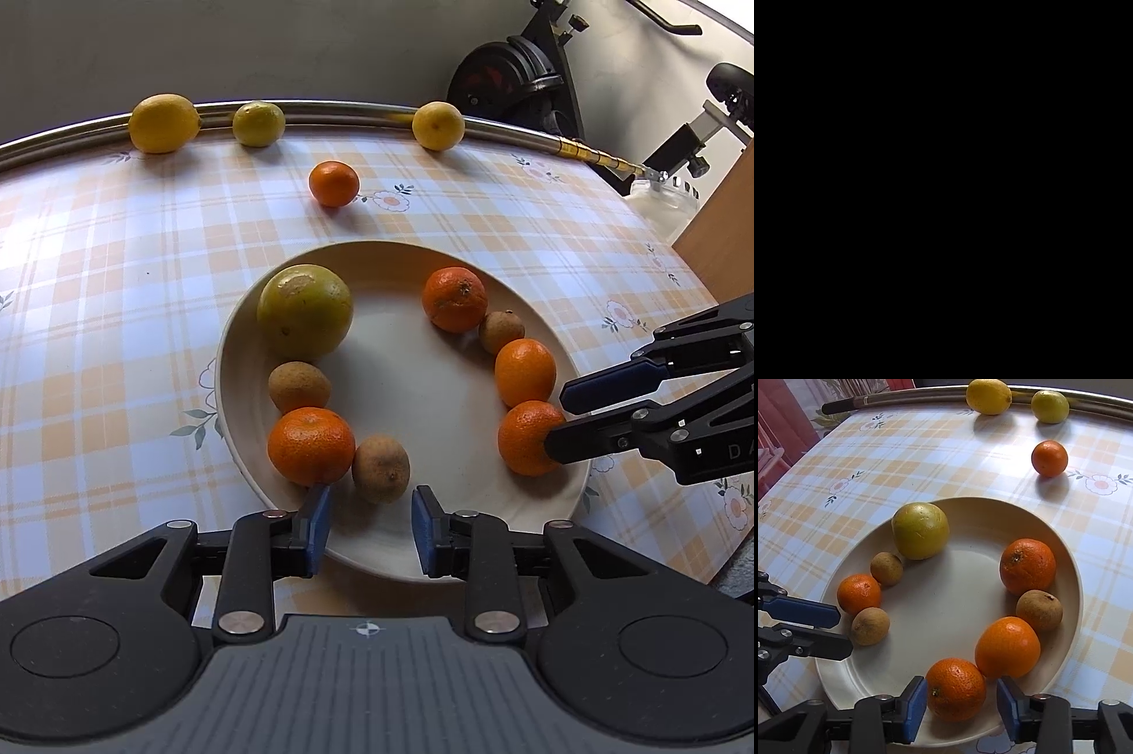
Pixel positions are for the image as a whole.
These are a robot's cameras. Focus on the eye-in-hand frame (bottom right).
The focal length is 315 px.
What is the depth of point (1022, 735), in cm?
9.3
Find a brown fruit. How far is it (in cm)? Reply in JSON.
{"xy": [870, 626], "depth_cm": 21.7}
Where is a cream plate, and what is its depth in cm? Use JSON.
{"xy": [944, 623], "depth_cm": 22.7}
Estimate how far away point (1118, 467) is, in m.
0.266
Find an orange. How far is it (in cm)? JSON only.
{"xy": [956, 689], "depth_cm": 14.3}
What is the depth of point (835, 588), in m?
0.247
